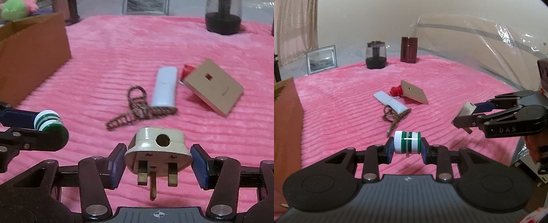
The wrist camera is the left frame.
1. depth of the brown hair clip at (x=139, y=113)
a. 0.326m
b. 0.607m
a
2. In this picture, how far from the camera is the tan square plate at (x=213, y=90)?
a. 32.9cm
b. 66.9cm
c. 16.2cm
a
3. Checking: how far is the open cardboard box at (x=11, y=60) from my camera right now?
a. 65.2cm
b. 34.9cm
b
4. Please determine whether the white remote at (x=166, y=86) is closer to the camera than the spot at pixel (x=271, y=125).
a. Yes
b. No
b
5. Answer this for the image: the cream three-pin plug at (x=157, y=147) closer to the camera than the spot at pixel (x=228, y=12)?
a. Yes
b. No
a
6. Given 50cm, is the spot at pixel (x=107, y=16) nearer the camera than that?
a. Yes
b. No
b
